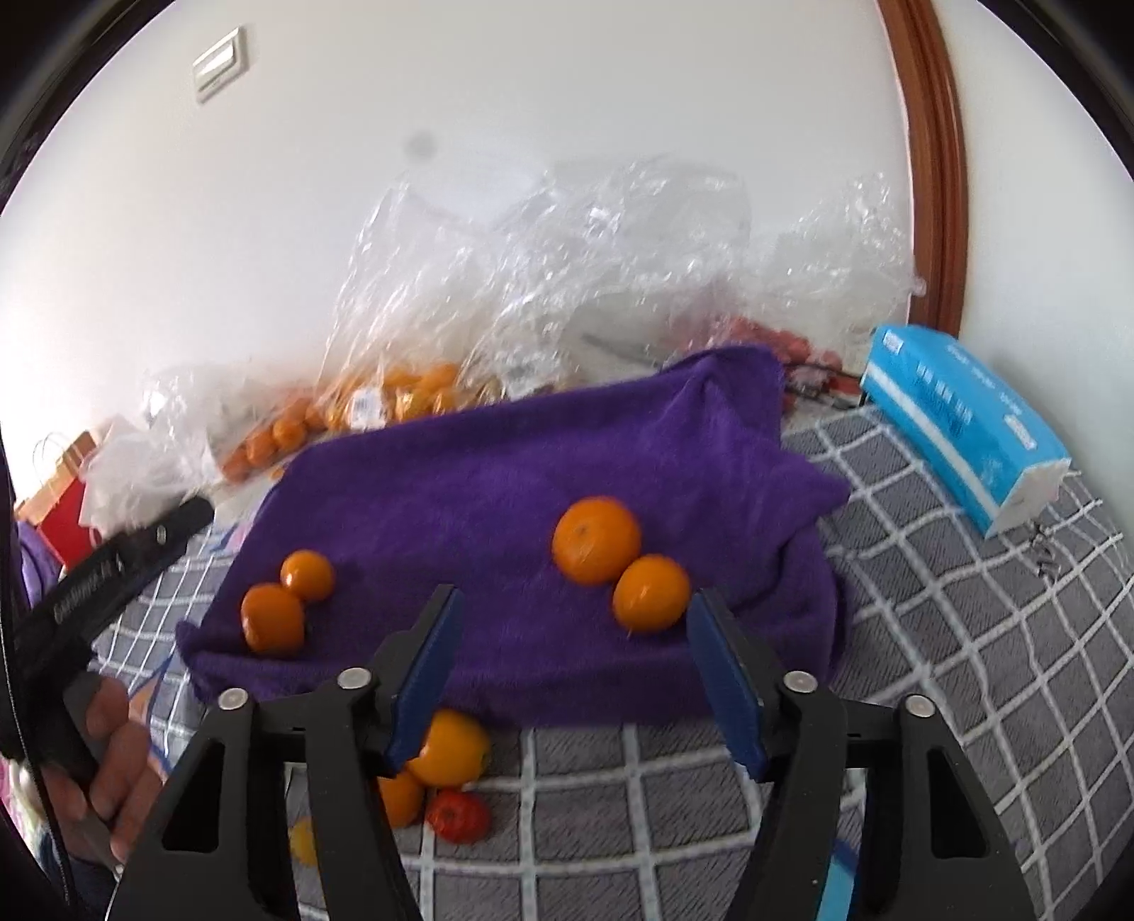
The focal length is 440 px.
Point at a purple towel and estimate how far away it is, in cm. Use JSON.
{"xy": [462, 500], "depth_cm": 27.9}
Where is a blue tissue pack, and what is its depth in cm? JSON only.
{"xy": [911, 375], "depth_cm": 21.5}
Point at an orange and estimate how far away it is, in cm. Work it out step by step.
Pixel: (596, 538)
Endpoints: (565, 574), (625, 507)
Span in pixels = √((625 − 565)² + (574 − 507)²) = 90 px
Actual span ≈ 4.2 cm
Distance = focal length × actual span ÷ span in pixels = 440 × 4.2 ÷ 90 = 20.5 cm
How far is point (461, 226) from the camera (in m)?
0.316
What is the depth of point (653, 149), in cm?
32.4
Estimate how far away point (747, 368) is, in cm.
28.8
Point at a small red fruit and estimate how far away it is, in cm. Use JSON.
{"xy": [458, 817], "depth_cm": 12.0}
